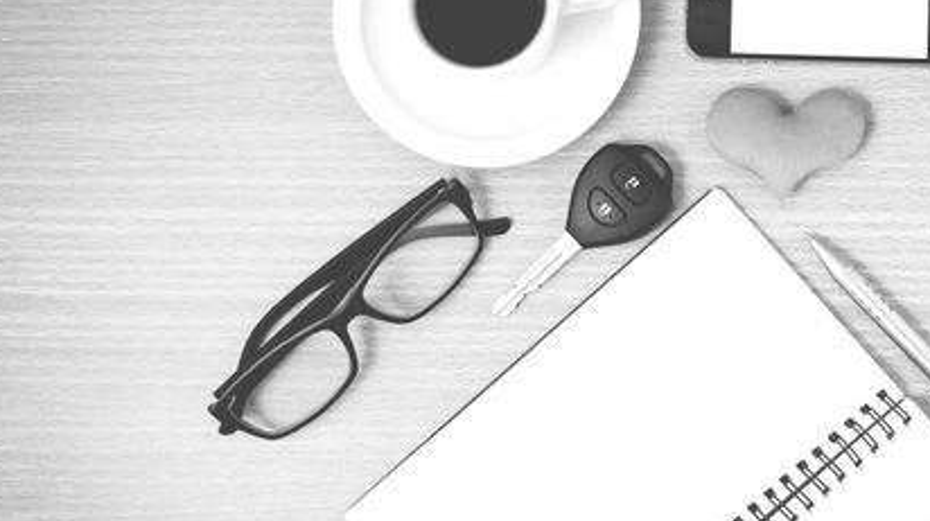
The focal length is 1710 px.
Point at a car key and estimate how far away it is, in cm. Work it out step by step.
Location: (603, 213)
Opposite edges: (493, 312), (660, 156)
Size in the image = sqrt((660 - 493)^2 + (312 - 156)^2) = 229 px
Physical size ≈ 9.8 cm
Depth = focal length * physical size / size in the image = 1710 * 9.8 / 229 = 73.2 cm
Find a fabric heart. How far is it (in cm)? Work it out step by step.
Location: (788, 131)
Opposite edges: (707, 136), (867, 129)
Size in the image = sqrt((867 - 707)^2 + (136 - 129)^2) = 160 px
Physical size ≈ 6.8 cm
Depth = focal length * physical size / size in the image = 1710 * 6.8 / 160 = 72.7 cm
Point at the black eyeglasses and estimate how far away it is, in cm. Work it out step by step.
Location: (344, 294)
Opposite edges: (222, 427), (470, 201)
Size in the image = sqrt((470 - 222)^2 + (427 - 201)^2) = 336 px
Physical size ≈ 14.6 cm
Depth = focal length * physical size / size in the image = 1710 * 14.6 / 336 = 74.3 cm
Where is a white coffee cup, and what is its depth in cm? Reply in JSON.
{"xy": [540, 62], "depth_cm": 69.8}
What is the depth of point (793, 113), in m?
0.734
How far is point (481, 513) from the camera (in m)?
0.742
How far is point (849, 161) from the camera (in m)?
0.736
